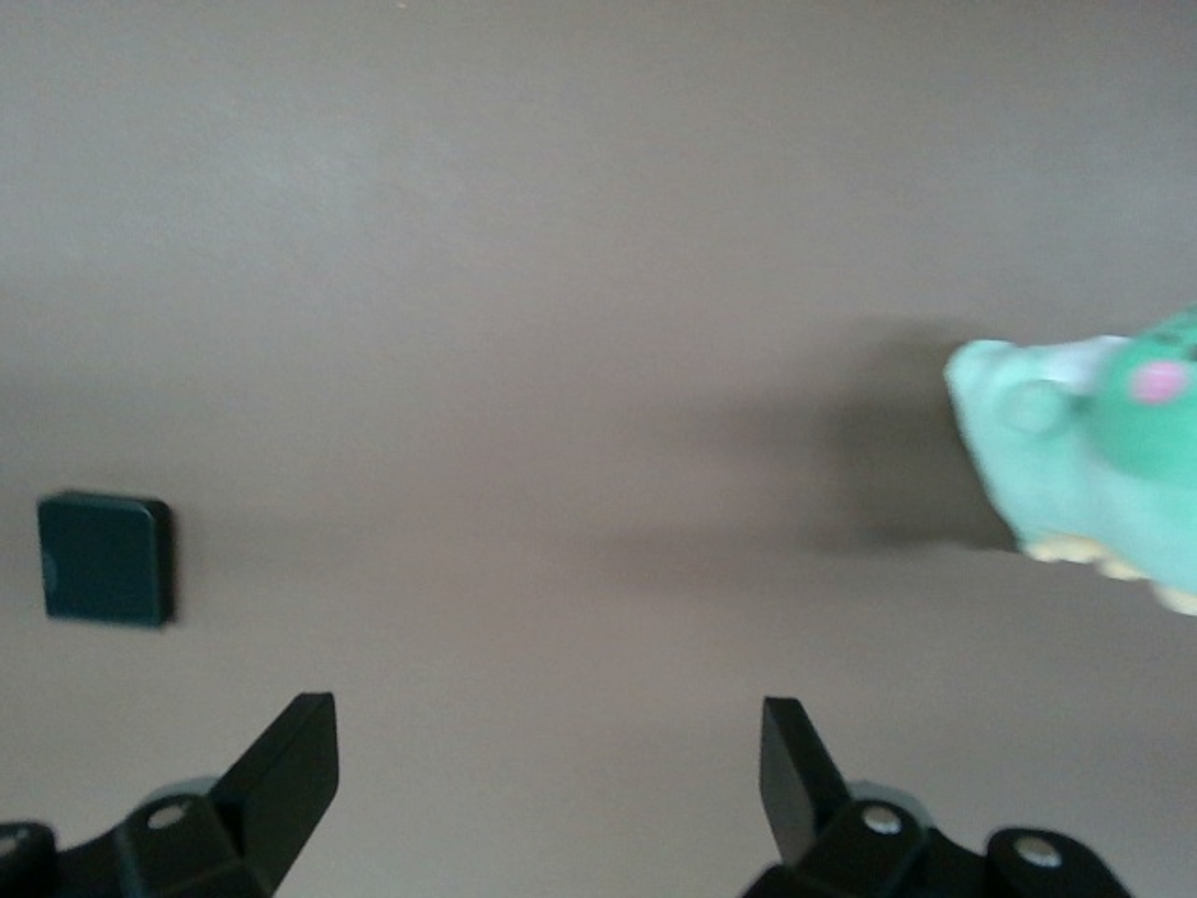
width of the phone at (107, 558) (cm):
8
